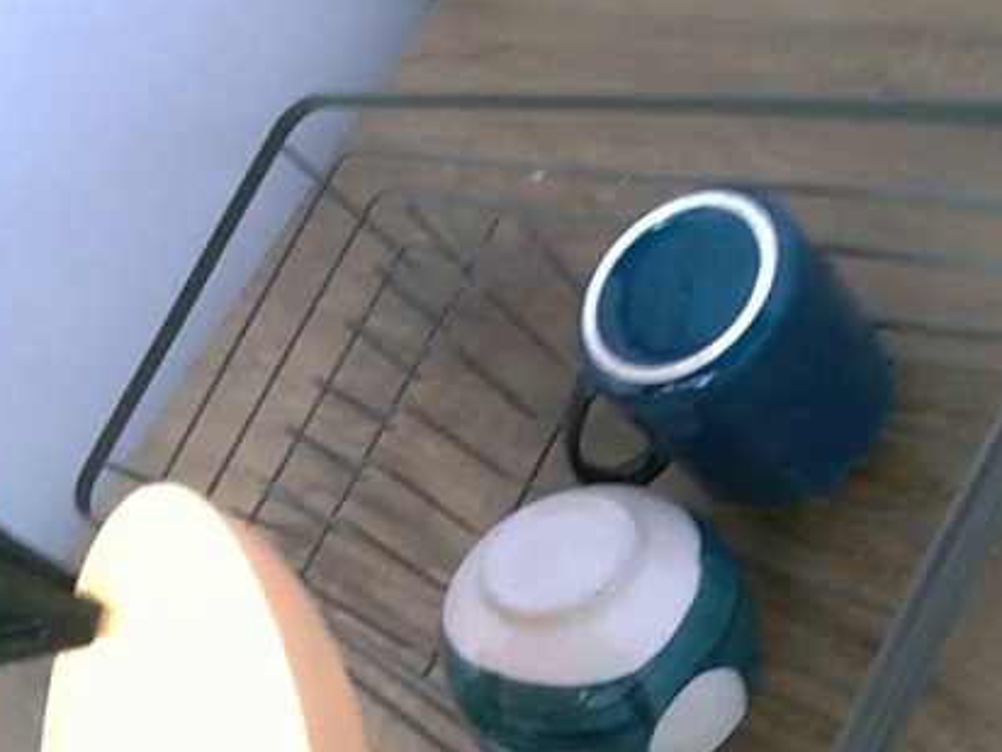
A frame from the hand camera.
If the mug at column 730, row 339 were pushed directly away from the centre of the photo, which way would it move in the image, right or left?
(1) left
(2) right
(2) right
Turning the camera which way, right or left, would fail to move the mug toward the centre of the frame?
(1) left
(2) right
(1) left
